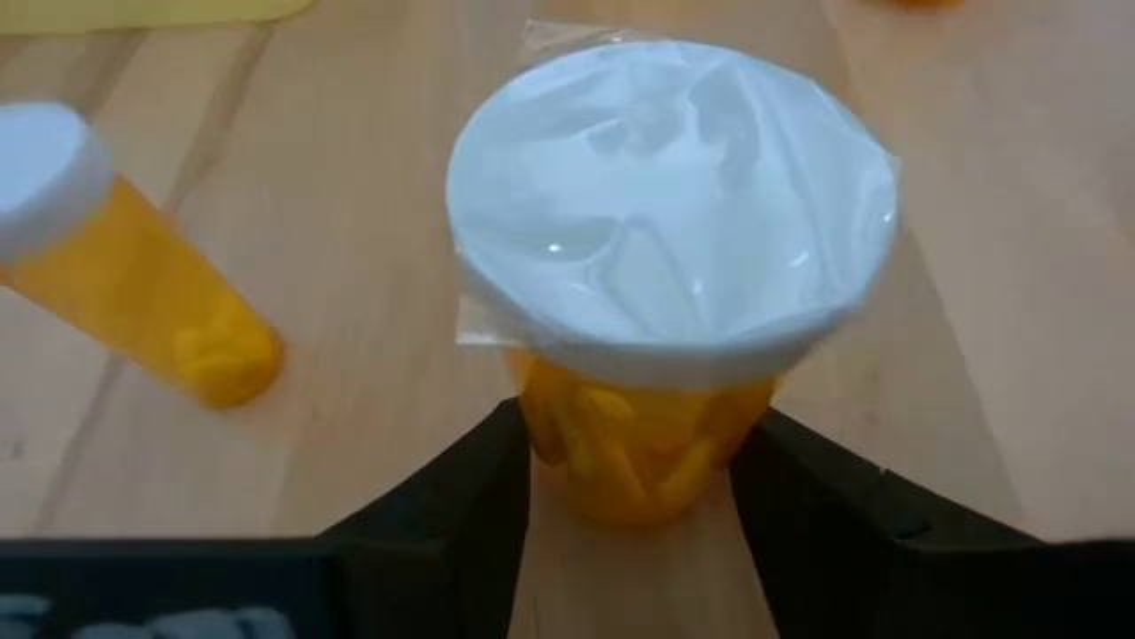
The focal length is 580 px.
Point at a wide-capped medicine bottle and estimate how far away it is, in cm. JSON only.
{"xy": [665, 338], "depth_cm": 4.7}
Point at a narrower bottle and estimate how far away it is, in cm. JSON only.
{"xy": [116, 267], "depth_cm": 8.9}
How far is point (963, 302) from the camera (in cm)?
12.5
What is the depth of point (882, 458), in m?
0.109
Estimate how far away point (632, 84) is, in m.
0.062
